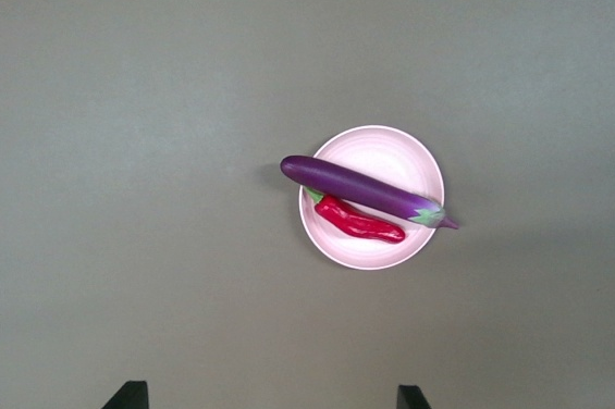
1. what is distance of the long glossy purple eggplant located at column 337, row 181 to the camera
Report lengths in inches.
About 21.1 inches
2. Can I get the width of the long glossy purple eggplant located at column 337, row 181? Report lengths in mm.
About 35 millimetres
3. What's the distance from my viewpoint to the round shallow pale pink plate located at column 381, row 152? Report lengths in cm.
About 58.7 centimetres
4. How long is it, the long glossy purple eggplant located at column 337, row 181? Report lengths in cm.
About 23.1 centimetres
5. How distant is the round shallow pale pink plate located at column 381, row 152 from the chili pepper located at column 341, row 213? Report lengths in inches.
About 4.2 inches
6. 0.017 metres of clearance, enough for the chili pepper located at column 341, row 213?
No
